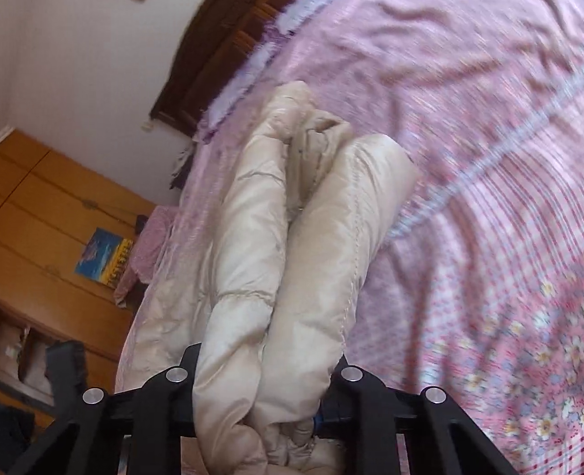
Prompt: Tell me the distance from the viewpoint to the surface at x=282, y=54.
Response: Around 1086 mm

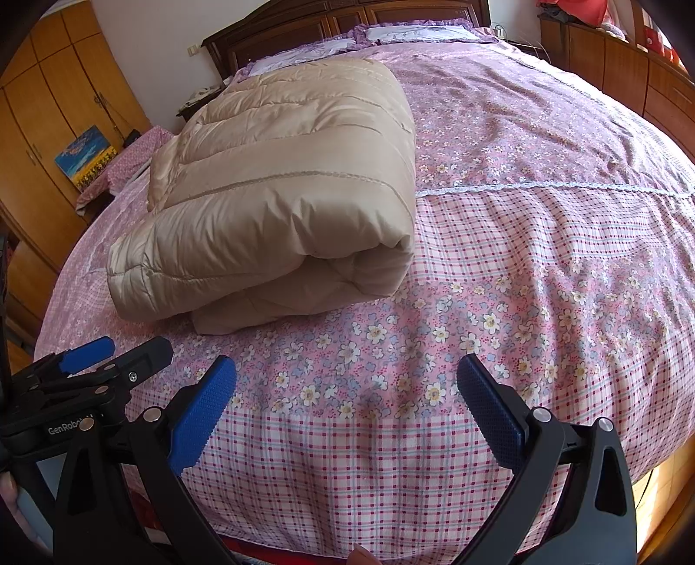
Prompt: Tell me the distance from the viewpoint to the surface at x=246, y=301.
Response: Around 143 mm

